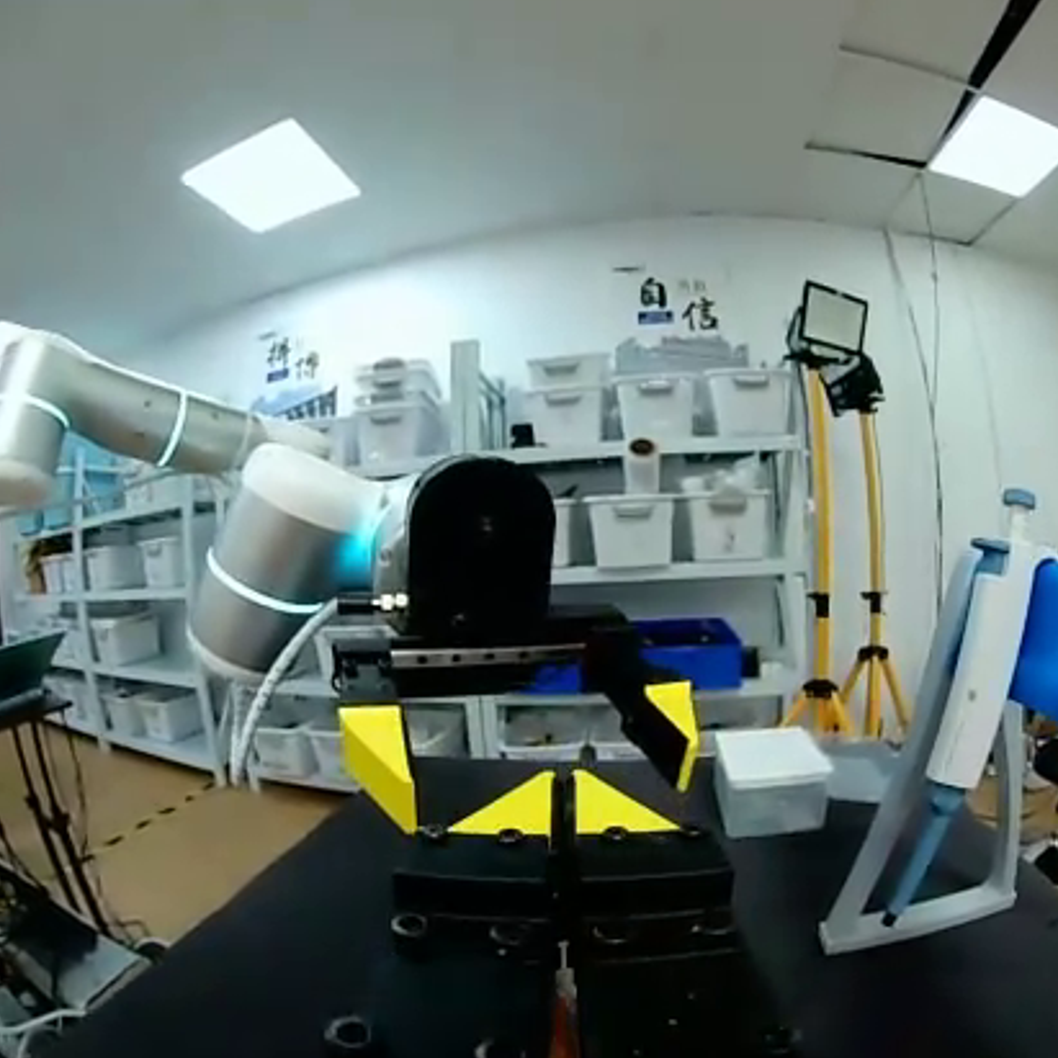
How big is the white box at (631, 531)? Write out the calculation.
Physical span: about 24.7 cm
Edge pixels: (593, 531), (670, 531)
Apparent span = 670 - 593 = 77 px
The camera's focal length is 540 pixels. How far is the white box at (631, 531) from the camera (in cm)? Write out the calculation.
Distance from the camera = focal length * physical span / apparent span = 540 * 24.7 / 77 = 173.2 cm
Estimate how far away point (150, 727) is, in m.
2.28
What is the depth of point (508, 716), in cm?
210.3
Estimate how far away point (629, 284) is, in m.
2.24
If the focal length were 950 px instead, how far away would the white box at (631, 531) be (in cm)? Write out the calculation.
Distance from the camera = focal length * physical span / apparent span = 950 * 24.7 / 77 = 304.7 cm
